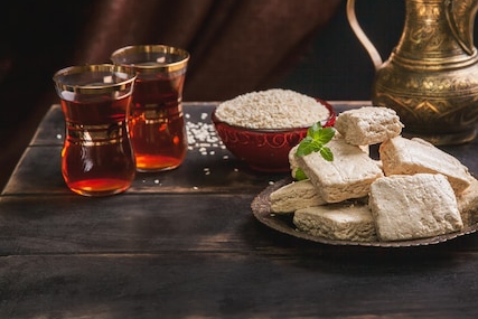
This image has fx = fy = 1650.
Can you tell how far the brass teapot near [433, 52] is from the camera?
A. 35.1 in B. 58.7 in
B
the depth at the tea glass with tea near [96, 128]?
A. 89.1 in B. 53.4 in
B
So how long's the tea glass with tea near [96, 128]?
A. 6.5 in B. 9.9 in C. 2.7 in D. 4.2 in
D
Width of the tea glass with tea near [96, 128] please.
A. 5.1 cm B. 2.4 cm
A
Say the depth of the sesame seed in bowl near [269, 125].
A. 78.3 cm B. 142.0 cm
B
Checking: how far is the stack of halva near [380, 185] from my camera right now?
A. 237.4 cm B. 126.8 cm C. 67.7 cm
B
